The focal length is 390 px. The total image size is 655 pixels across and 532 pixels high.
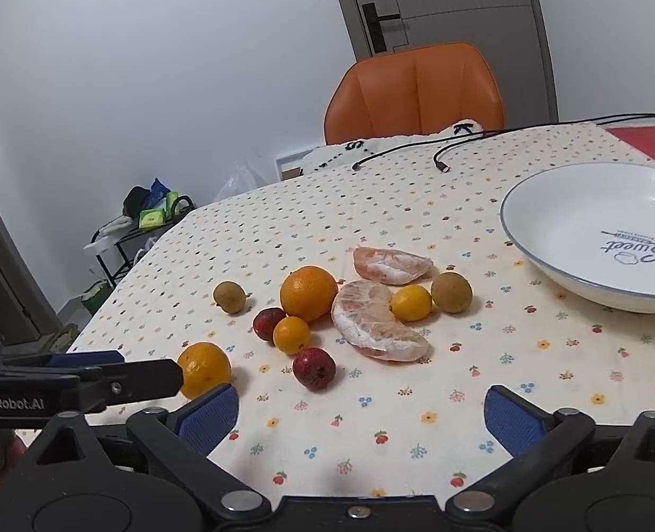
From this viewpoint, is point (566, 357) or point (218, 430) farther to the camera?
point (566, 357)

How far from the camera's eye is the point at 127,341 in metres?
0.353

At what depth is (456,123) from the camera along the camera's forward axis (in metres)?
0.846

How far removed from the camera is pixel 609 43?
0.915 m

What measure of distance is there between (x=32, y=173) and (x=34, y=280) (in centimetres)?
86.3

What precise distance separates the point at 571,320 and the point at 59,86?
2.488m

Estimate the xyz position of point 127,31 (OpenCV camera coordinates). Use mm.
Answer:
(-1022, -1188, 1552)

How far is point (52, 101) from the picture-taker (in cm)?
174.2

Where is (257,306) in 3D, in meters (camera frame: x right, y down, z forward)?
(-0.060, 0.034, 0.333)

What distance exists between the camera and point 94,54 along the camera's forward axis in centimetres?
160.9

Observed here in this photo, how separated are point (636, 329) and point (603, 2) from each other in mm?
1338

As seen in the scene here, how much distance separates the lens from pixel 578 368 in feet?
0.578

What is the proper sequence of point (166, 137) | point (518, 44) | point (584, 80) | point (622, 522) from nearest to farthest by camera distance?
point (622, 522), point (584, 80), point (518, 44), point (166, 137)

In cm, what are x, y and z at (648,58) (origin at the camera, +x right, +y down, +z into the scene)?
(89.8, -62.9, 73.7)

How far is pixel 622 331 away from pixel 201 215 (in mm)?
614

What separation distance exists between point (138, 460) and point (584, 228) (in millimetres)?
327

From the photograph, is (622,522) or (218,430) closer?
(622,522)

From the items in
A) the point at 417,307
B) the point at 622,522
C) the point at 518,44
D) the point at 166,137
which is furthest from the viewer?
the point at 166,137

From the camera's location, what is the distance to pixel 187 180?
6.399 feet

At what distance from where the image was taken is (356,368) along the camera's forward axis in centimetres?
23.4

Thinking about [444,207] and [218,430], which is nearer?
[218,430]

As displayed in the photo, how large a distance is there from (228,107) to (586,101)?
1.573m

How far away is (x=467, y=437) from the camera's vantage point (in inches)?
6.63
